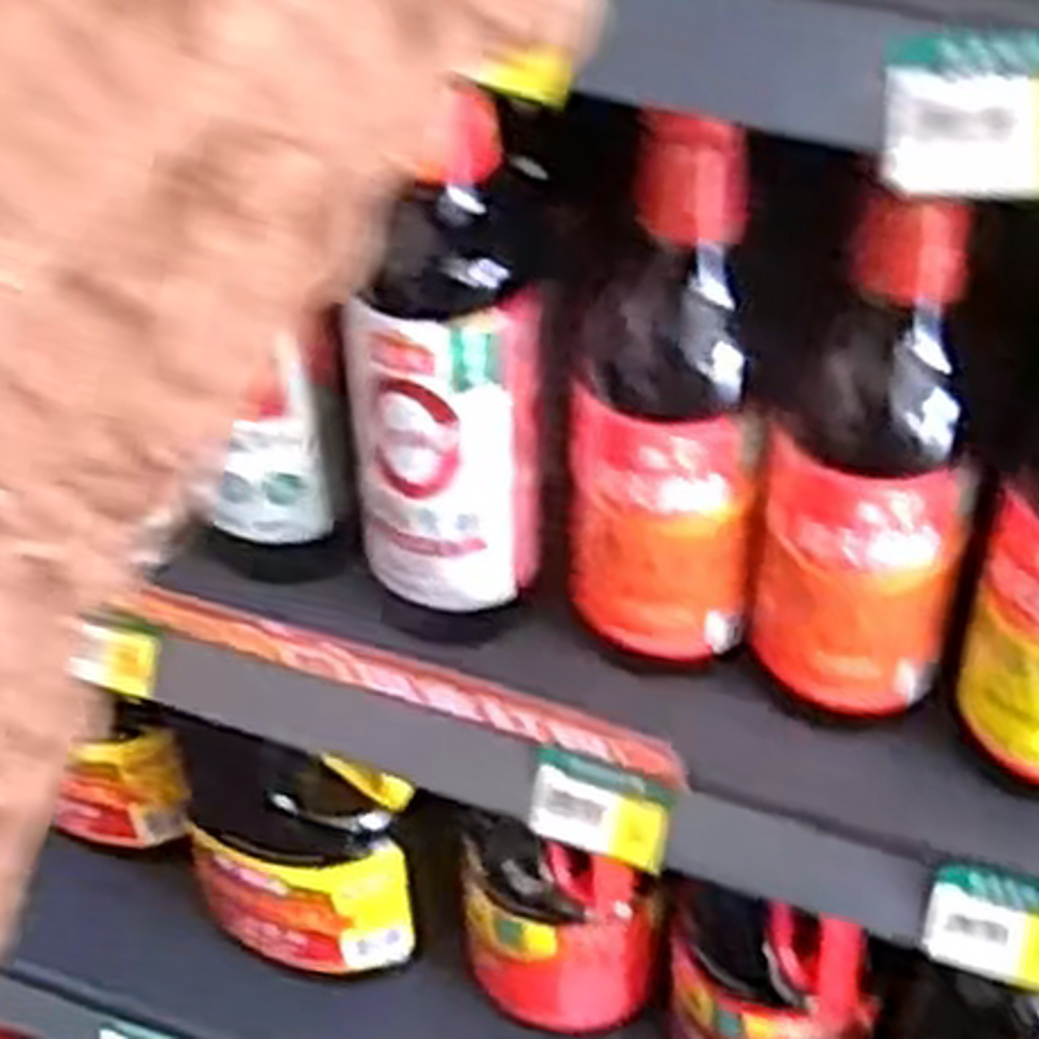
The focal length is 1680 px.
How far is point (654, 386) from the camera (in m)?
0.53
